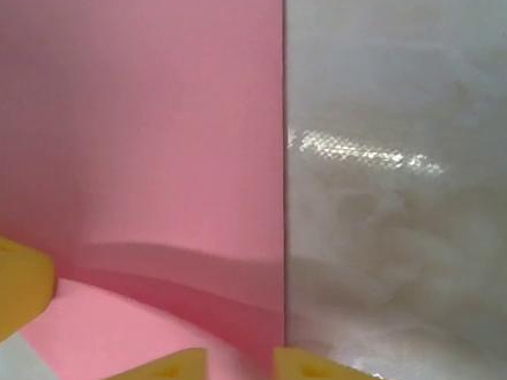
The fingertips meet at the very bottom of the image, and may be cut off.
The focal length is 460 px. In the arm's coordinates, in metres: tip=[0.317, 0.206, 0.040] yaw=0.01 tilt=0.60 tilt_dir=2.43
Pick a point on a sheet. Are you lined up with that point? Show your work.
Sheet: at (135, 112)
Going straight down, the gripper lands at: (294, 323)
Gap right in the picture ≈ -0.047 m
Gap up in the picture ≈ 0.057 m
Picture right, in the arm's axes = (cos(yaw), sin(yaw)) = (cos(0.01), sin(0.01)) = (1.000, 0.010)
Picture up, in the arm's axes = (-sin(yaw), cos(yaw)) = (-0.010, 1.000)
Move = gap right × picture right + gap up × picture up = -0.047 × (1.000, 0.010) + 0.057 × (-0.010, 1.000) = (-0.048, 0.057) m
Target = tip + move = (0.317, 0.206) + (-0.048, 0.057) = (0.269, 0.263) m
Distance to move = √((-0.048)² + 0.057²) = 0.075 m
Lined up (within 0.02 m)? 0.075 ≥ 0.02, so no
